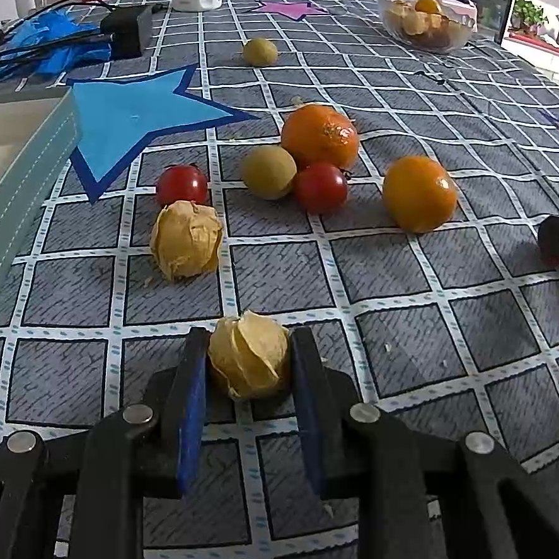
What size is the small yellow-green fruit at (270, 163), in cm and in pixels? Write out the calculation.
True size ≈ 2.5 cm
Edge pixels: (259, 196), (277, 145)
Size in the image = √((277 − 259)² + (196 − 145)²) = 54 px
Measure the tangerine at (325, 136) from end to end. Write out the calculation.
True size ≈ 3.8 cm
Edge pixels: (281, 135), (358, 137)
Size in the image = √((358 − 281)² + (137 − 135)²) = 77 px
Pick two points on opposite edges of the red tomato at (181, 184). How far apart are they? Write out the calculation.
True size ≈ 2.2 cm
Edge pixels: (156, 186), (207, 183)
Size in the image = √((207 − 156)² + (186 − 183)²) = 51 px
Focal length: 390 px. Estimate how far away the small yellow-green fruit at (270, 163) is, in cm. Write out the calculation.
Depth = focal length × true size / size in the image = 390 × 2.5 / 54 = 18.1 cm
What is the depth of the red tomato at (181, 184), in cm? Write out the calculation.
Depth = focal length × true size / size in the image = 390 × 2.2 / 51 = 16.8 cm
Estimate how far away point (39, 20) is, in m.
0.343
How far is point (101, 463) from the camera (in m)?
0.061
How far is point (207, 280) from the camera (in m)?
0.149
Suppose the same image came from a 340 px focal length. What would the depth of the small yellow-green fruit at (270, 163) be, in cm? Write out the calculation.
Depth = focal length × true size / size in the image = 340 × 2.5 / 54 = 15.7 cm
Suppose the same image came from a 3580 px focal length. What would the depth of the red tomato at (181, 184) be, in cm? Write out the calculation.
Depth = focal length × true size / size in the image = 3580 × 2.2 / 51 = 154.4 cm
